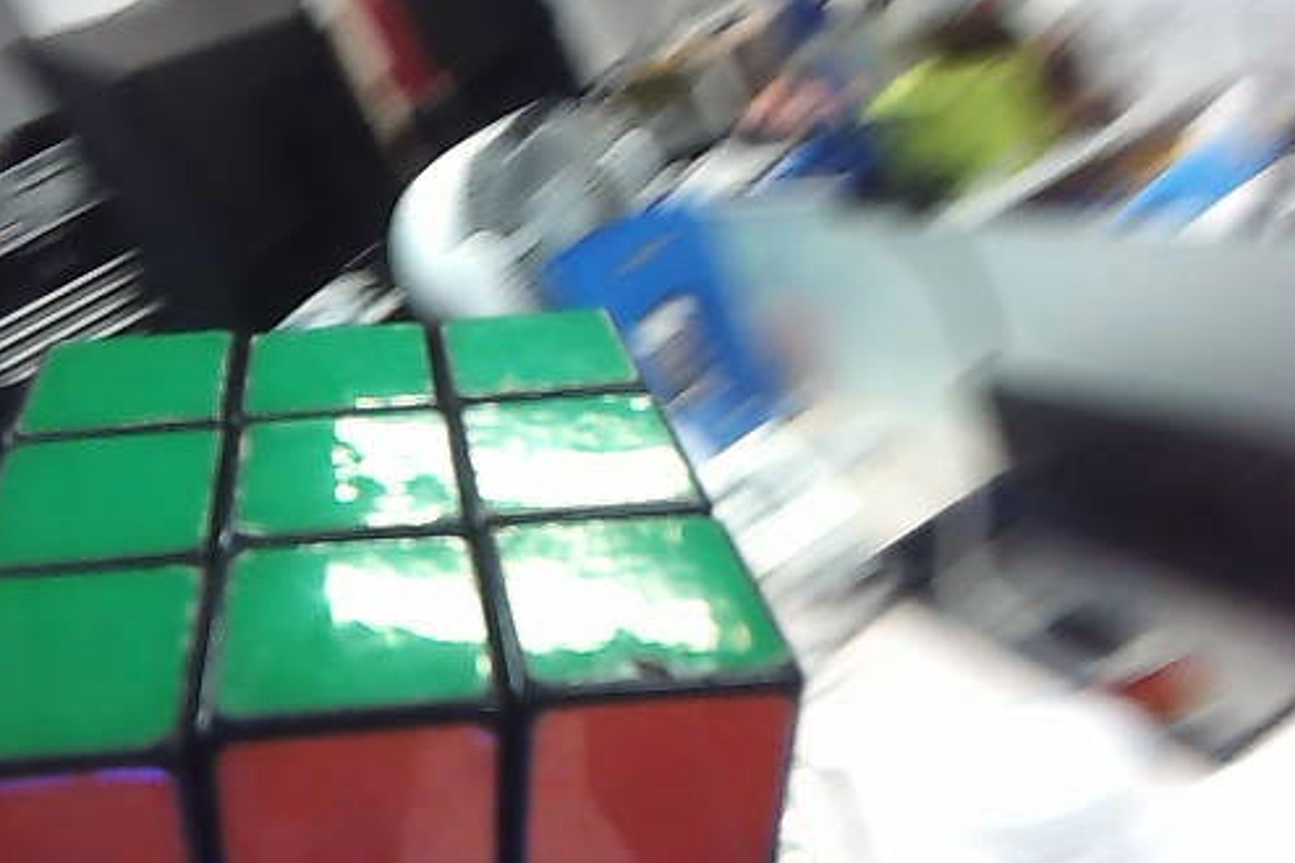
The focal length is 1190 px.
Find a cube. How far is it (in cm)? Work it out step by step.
Location: (132, 380)
Opposite edges: (29, 391), (224, 374)
Span in the image = sqrt((224 - 29)^2 + (391 - 374)^2) = 196 px
Physical span ≈ 1.7 cm
Depth = focal length * physical span / span in the image = 1190 * 1.7 / 196 = 10.3 cm
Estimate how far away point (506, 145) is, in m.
1.092
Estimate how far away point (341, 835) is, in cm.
7.7
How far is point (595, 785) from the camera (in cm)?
7.9
